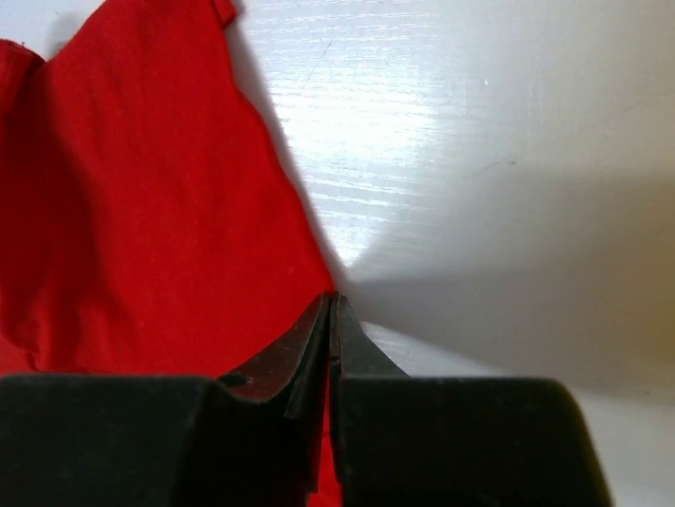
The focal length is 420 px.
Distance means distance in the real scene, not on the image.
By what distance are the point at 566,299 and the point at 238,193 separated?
0.113 meters

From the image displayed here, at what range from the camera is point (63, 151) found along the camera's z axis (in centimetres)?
17.0

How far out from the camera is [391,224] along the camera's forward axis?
0.441 ft

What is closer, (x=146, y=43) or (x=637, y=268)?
(x=637, y=268)

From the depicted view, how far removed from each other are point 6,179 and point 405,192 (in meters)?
0.160

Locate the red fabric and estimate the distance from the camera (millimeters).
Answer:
(137,210), 172 millimeters

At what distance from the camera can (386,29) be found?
0.379 ft

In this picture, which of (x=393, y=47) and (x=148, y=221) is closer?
(x=393, y=47)

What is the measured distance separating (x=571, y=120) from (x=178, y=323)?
16.6cm

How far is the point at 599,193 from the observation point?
0.354ft

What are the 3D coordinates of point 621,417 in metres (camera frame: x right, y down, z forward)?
(0.084, 0.051, 0.125)

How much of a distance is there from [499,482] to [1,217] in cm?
20.7

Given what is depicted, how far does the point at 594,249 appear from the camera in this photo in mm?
113

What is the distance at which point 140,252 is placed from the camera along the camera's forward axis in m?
0.179

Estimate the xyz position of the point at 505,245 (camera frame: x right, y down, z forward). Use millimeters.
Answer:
(47, -2, 122)

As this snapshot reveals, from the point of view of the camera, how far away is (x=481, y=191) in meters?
0.120

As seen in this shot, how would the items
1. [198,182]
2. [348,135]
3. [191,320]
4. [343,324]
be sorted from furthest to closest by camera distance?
[191,320] > [198,182] > [348,135] > [343,324]

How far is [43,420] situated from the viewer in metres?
0.032
